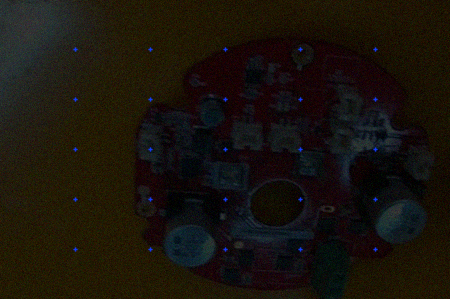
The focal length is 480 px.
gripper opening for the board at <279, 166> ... 9 centimetres
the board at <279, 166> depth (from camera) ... 15 centimetres
